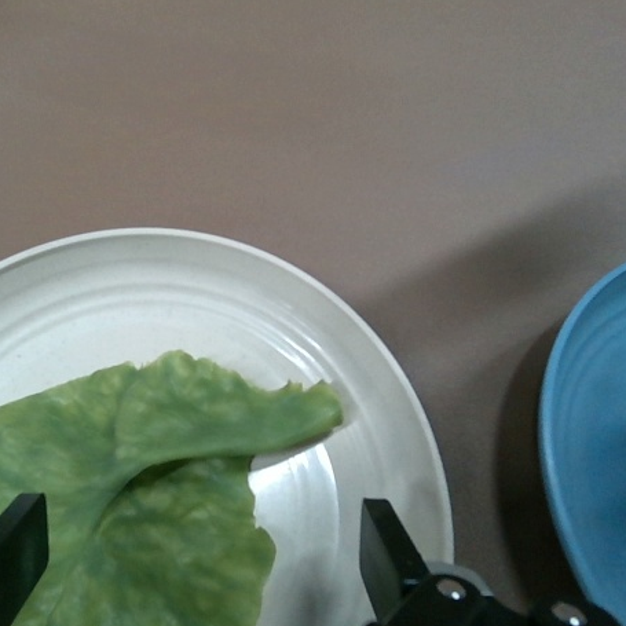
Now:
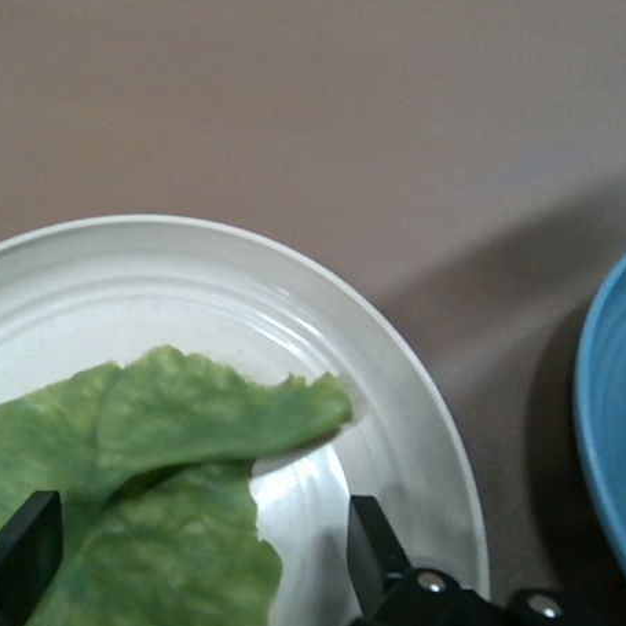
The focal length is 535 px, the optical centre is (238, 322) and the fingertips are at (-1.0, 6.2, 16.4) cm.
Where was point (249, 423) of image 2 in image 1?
[251, 423]
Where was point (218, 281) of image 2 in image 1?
[225, 291]
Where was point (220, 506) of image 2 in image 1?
[222, 495]
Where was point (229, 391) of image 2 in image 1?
[233, 394]
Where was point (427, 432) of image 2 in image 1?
[408, 438]
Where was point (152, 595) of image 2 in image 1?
[160, 570]
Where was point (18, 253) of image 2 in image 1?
[44, 259]
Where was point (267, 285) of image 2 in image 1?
[270, 297]
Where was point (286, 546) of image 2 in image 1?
[279, 533]
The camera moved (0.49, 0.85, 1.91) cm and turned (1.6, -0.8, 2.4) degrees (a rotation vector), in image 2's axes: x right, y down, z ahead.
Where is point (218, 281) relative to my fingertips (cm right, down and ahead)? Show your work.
Match in image 1: (225, 291)
Lens distortion: small
Without the rotation = (225, 291) rotated by (-1.6, 0.8, -2.4) degrees = (232, 306)
Parallax in y = 306 - 281 = 25 px
Pixels from centre = 306 - 322 = -16 px
Depth = (focal length * move down - pixels from centre * move ahead) / parallax = (535 * 0.85 - (-16) * 1.91) / 25 = (454.75 - (-30.56)) / 25 = 485.31 / 25 = 19.4 cm
Right of the camera = (x - centre x) * depth / focal length = (218 - 238) * 19.4 / 535 = -0.7 cm
Down from the camera = (y - centre y) * depth / focal length = (281 - 322) * 19.4 / 535 = -1.5 cm
Offset = (right, down, depth) - fingertips = (-0.7, -1.5, 19.4) - (-1.0, 6.2, 16.4) = (0.3, -7.7, 3.0) cm
Would the fingertips close on that exact spot? no
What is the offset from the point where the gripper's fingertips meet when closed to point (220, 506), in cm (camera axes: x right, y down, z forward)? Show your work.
Match in image 1: (222, 495)
Lens distortion: small
Without the rotation = (222, 495) rotated by (-1.6, 0.8, -2.4) degrees = (237, 512)
Parallax in x = 237 - 220 = 17 px
Pixels from centre = 237 - 238 = -1 px
Depth = (focal length * move right - pixels from centre * move ahead) / parallax = (535 * 0.49 - (-1) * 1.91) / 17 = (262.15 - (-1.91)) / 17 = 264.06 / 17 = 15.5 cm
Right of the camera = (x - centre x) * depth / focal length = (220 - 238) * 15.5 / 535 = -0.5 cm
Down from the camera = (y - centre y) * depth / focal length = (506 - 322) * 15.5 / 535 = 5.3 cm
Offset = (right, down, depth) - fingertips = (-0.5, 5.3, 15.5) - (-1.0, 6.2, 16.4) = (0.5, -0.9, -0.9) cm
Would the fingertips close on that exact spot? yes
